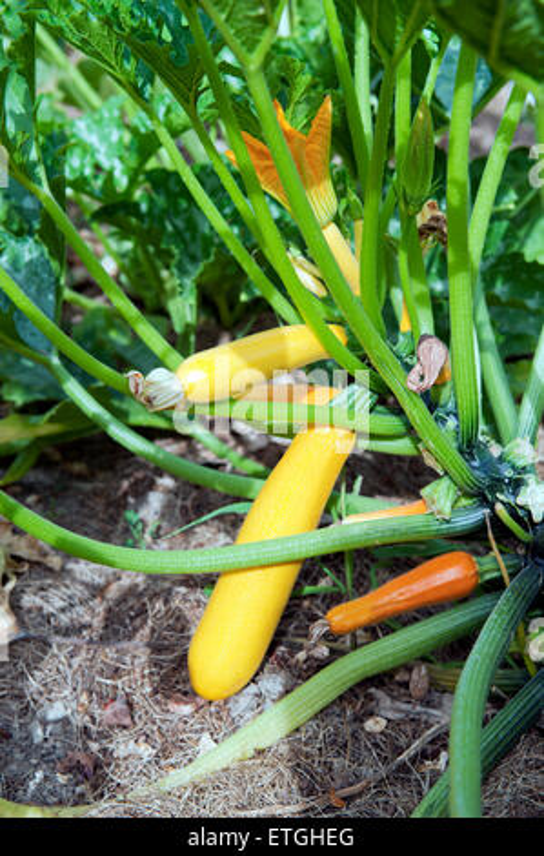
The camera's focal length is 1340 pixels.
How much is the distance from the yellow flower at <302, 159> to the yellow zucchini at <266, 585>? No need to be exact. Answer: Roughly 11 inches.
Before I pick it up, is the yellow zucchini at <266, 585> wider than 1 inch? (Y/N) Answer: Y.
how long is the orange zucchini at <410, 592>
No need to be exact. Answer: Somewhere around 4 inches.
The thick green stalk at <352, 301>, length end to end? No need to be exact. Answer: around 11 inches
